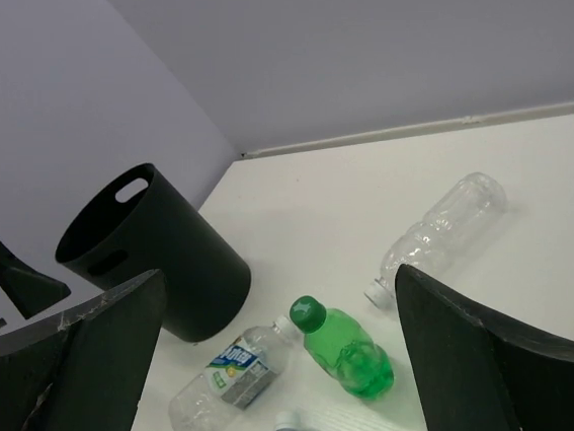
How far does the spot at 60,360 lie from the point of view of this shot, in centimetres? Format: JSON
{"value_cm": 8.2}
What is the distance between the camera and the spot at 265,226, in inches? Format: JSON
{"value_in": 30.8}
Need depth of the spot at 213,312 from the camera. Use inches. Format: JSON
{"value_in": 24.9}
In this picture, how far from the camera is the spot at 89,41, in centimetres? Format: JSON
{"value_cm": 83.8}
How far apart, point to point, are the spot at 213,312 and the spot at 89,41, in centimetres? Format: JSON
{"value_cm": 62.8}
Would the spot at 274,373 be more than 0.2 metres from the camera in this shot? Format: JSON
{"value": true}
